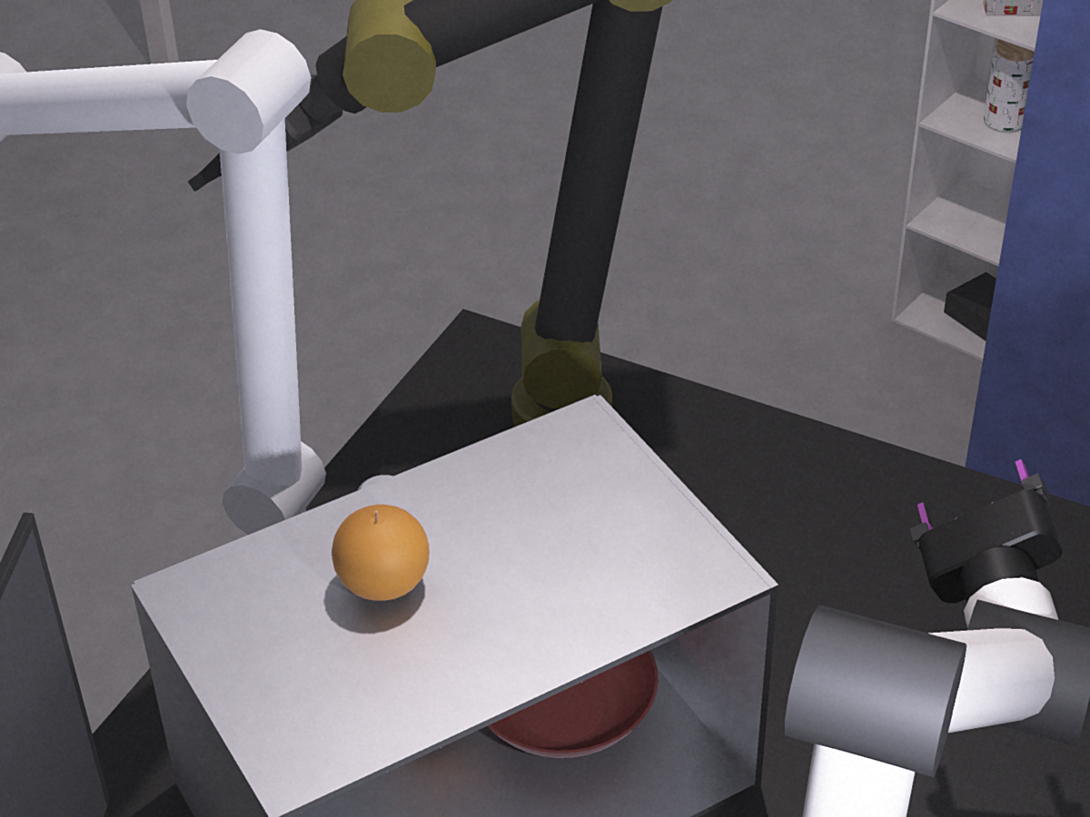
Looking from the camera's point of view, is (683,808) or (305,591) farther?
(683,808)

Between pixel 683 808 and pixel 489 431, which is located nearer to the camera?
pixel 683 808

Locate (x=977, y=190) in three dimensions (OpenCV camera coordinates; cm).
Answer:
(76.9, -38.8, 351.8)

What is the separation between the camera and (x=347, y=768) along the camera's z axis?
156.9cm

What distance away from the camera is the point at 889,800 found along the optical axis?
1.378 m

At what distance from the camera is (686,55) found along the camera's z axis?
14.043 feet

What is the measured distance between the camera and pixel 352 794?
188.5cm

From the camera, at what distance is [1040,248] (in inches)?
106.27

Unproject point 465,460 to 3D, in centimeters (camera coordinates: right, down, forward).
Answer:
(-7.4, 4.8, 183.4)

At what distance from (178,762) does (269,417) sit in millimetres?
334

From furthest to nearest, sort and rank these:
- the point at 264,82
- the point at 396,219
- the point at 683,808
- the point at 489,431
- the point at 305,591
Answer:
the point at 396,219, the point at 489,431, the point at 683,808, the point at 305,591, the point at 264,82

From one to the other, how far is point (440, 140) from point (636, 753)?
2.332 m

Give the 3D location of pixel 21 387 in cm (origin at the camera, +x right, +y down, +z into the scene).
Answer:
(-92.4, -3.8, 349.5)

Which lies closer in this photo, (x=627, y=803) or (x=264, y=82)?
(x=264, y=82)

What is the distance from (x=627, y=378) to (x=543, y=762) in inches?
23.06

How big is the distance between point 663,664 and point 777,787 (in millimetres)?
172

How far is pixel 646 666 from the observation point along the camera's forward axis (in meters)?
1.944

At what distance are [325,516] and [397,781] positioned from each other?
0.289 meters

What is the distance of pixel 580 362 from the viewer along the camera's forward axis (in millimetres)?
2181

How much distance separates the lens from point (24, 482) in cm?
331.1

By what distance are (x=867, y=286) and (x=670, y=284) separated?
0.364 metres

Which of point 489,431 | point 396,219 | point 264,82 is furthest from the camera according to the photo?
point 396,219

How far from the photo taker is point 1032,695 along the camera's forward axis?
1.521 m
